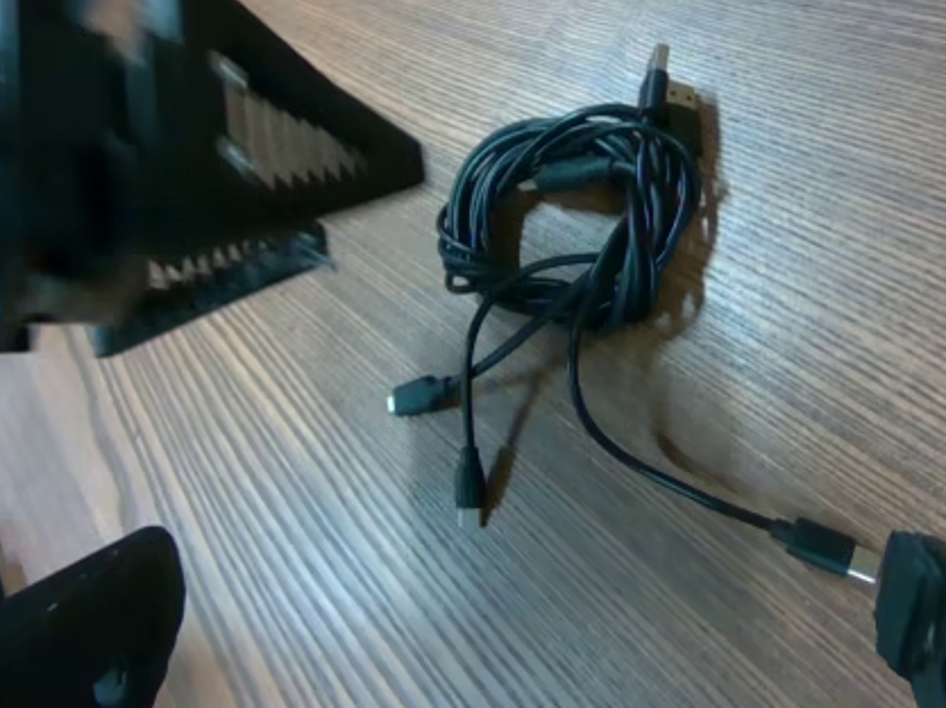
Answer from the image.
**lateral offset of the small connector at 425,393 from the gripper fingers? Roughly is fine. Use a full sentence.**
The horizontal offset in the image from the tool tip to the small connector at 425,393 is 2 inches to the left.

**How far forward until the jaws are level with the small connector at 425,393? Roughly is fine. Use a full sentence.**
In the pointing direction, the distance still to close between the jaws and the small connector at 425,393 is 7 inches.

